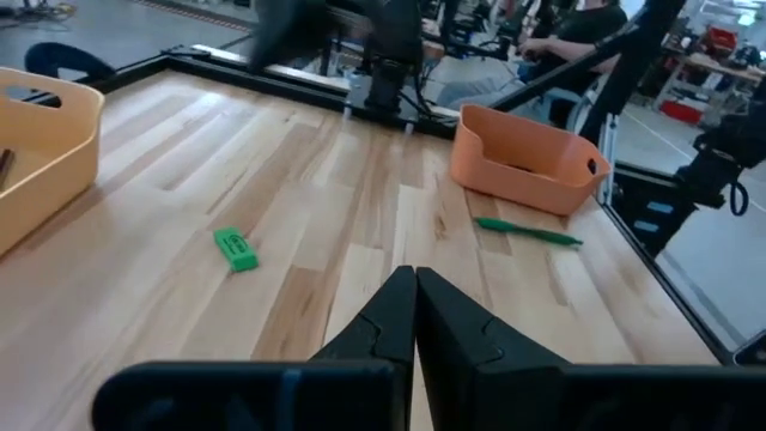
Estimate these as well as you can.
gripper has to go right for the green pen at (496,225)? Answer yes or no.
yes

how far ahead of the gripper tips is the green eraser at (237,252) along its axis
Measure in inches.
Roughly 7.6 inches ahead of the tips.

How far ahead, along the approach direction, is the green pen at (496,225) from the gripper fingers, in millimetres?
Roughly 330 millimetres.

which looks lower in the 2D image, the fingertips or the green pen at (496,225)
The fingertips are lower in the 2D image.

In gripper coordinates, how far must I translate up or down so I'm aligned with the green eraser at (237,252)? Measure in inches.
Move 3.1 inches down.

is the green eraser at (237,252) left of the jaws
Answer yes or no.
yes

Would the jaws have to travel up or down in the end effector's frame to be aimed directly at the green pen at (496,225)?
Go down.

